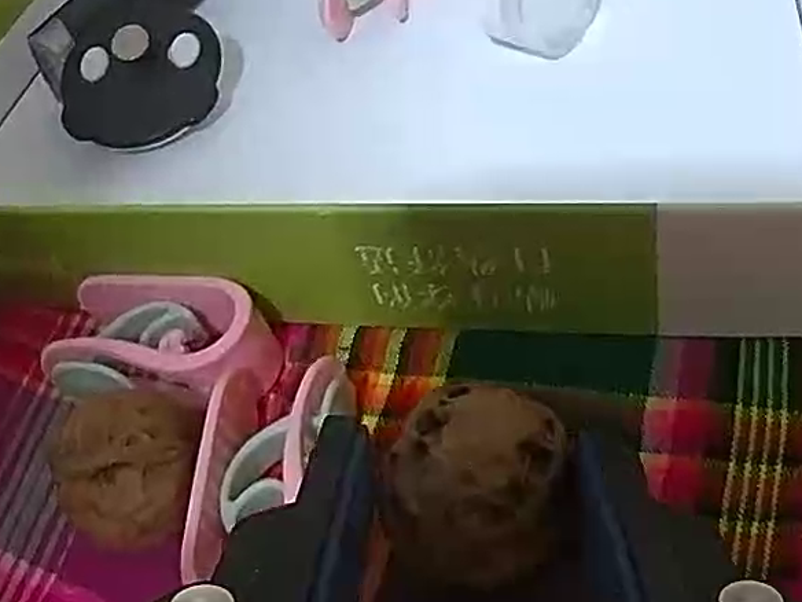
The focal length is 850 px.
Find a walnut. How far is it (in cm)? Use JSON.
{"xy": [475, 503], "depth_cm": 10.6}
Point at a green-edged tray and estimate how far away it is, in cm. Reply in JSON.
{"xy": [251, 257], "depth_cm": 15.0}
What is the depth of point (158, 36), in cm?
21.4
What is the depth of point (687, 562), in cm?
8.5
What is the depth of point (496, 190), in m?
0.181
